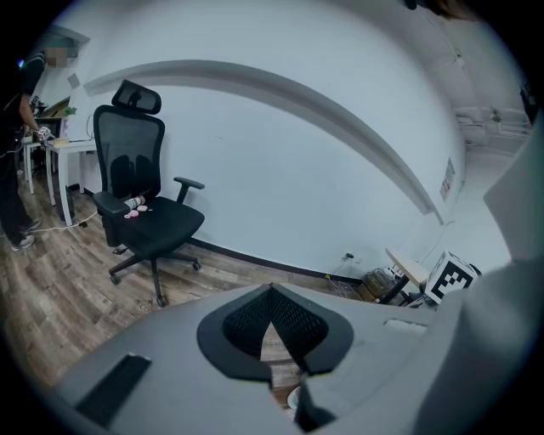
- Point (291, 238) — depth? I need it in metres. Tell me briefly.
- The range from the camera to point (291, 238) is 1.175 m.
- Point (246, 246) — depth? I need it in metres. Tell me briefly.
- The range from the camera to point (246, 246) is 1.192 m.
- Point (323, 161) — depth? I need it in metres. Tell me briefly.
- The range from the camera to point (323, 161) is 0.906 m.
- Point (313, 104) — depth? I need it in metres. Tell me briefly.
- The range from the camera to point (313, 104) is 0.727 m.
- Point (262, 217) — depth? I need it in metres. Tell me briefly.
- The range from the camera to point (262, 217) is 1.078 m.
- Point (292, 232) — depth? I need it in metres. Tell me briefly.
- The range from the camera to point (292, 232) is 1.150 m.
